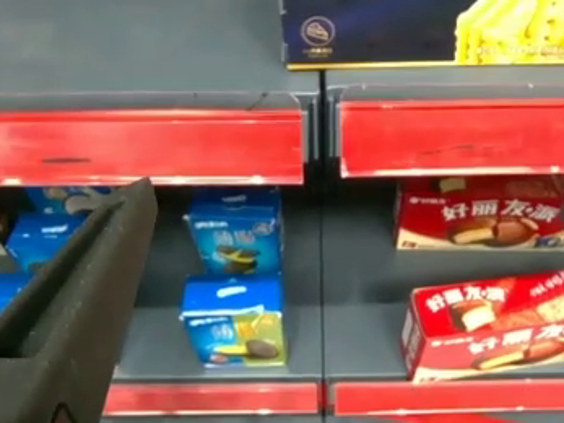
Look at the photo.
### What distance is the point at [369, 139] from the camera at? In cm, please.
About 27 cm

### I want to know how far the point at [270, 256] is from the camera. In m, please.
About 0.59 m

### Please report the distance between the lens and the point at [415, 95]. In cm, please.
About 27 cm

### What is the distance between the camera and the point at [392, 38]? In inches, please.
About 10 in

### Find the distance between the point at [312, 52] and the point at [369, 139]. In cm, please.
About 5 cm

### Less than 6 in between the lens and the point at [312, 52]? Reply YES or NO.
NO

